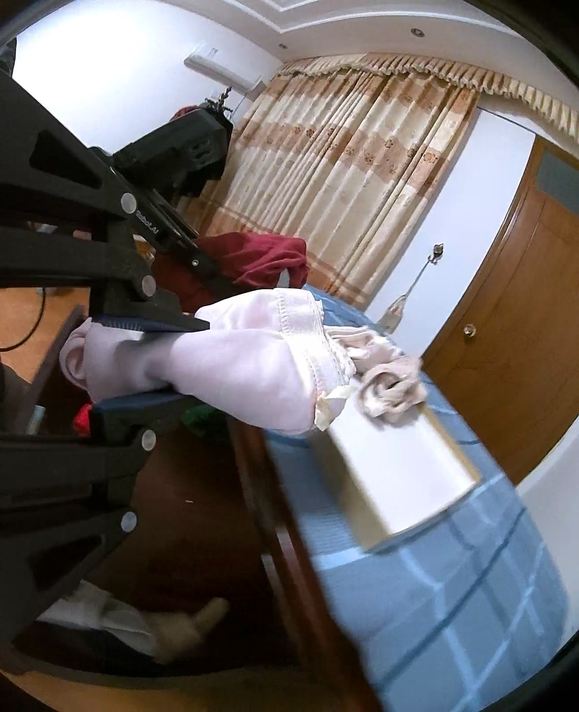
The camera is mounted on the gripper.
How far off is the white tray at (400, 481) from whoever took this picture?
24.1 cm.
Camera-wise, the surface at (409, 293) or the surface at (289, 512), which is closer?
The surface at (289, 512).
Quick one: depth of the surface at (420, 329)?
130.1 cm.
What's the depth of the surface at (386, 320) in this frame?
141.9 cm.
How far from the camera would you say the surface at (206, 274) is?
20.1 cm.
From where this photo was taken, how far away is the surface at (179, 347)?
9.7 cm.
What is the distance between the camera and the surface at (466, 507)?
25.2 cm.
